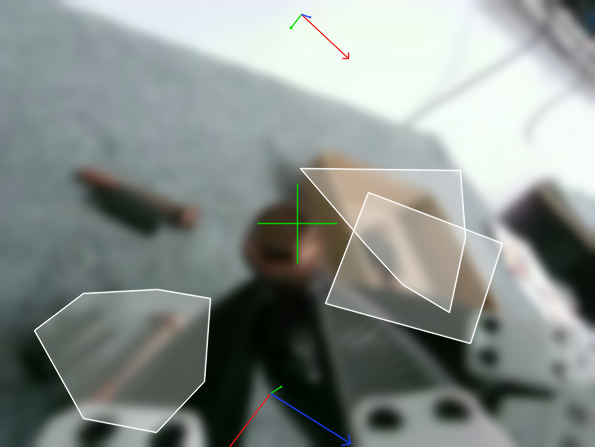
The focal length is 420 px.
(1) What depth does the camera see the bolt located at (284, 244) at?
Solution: approximately 10.7cm
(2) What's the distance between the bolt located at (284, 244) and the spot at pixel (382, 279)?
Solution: approximately 25.3cm
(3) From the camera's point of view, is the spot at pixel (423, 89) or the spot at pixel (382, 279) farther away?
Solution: the spot at pixel (423, 89)
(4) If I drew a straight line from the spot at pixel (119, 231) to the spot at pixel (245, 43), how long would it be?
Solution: approximately 32.6cm
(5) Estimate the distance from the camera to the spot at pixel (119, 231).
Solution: approximately 24.1cm
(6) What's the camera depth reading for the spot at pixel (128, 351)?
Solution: approximately 19.8cm
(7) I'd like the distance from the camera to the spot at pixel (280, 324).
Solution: approximately 11.9cm
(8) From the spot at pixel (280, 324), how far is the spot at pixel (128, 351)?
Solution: approximately 11.3cm
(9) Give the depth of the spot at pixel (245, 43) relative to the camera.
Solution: approximately 48.5cm
